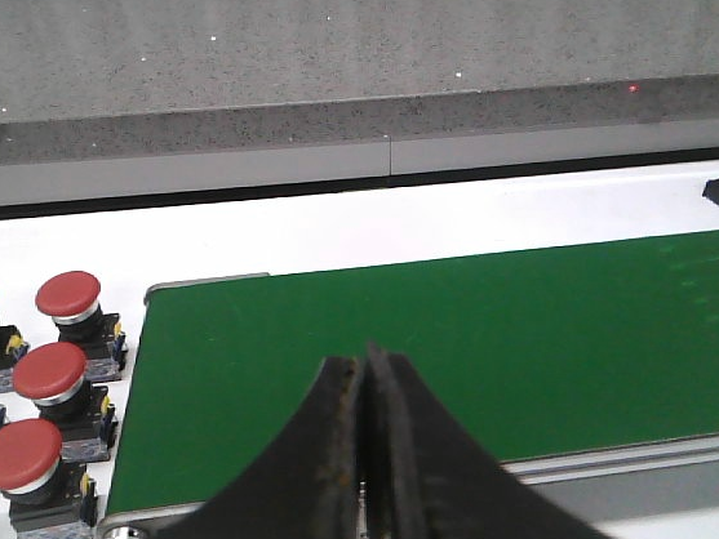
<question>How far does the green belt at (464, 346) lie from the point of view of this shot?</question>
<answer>Approx. 36.1 cm</answer>
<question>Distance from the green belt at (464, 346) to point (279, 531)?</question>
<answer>Approx. 30.7 cm</answer>
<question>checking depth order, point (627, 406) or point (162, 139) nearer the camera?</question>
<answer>Point (627, 406)</answer>
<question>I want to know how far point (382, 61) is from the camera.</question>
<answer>Approx. 58.3 cm</answer>
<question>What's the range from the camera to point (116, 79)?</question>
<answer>Approx. 57.1 cm</answer>
